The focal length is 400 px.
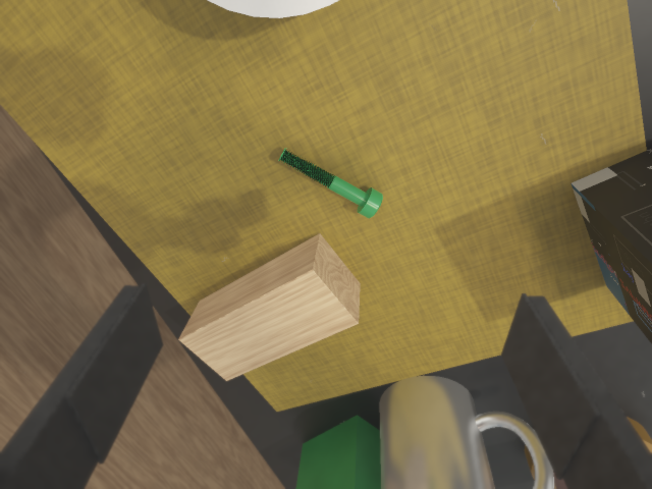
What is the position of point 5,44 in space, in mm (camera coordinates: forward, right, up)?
(194, -156, 97)

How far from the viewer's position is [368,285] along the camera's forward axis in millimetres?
254

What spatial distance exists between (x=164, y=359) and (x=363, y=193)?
0.725 m

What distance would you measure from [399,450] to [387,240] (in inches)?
5.39

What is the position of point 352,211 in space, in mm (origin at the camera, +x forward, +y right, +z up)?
(226, 15, 19)

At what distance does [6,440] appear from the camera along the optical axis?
0.497m

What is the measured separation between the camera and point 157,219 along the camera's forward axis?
24.1 centimetres

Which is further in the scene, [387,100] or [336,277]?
[336,277]

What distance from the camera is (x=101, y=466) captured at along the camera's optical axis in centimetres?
61.2

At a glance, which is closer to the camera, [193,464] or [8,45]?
[8,45]

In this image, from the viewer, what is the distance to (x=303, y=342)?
0.234 m

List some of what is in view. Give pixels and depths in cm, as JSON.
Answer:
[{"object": "bolt", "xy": [337, 184], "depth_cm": 20.6}, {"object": "block", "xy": [274, 310], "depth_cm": 22.3}, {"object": "mug", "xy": [444, 438], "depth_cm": 25.3}]

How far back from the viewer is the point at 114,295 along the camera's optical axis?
28.02 inches

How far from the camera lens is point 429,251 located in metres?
0.235

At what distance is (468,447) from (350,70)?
23.2 centimetres

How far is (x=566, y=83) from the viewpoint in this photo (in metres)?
0.180

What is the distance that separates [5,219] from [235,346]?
20.19 inches

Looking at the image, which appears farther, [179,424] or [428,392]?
[179,424]
